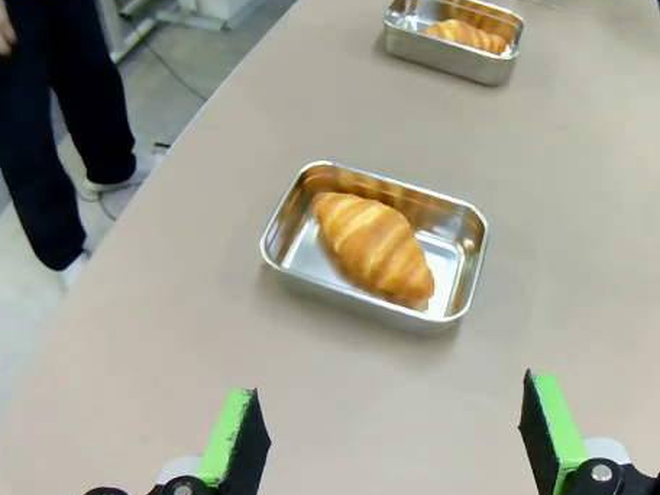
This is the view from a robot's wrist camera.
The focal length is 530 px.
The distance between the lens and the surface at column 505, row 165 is 57.2 centimeters.
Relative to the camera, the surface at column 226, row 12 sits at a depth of 214.3 centimeters.
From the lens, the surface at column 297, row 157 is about 57.2 centimeters away.
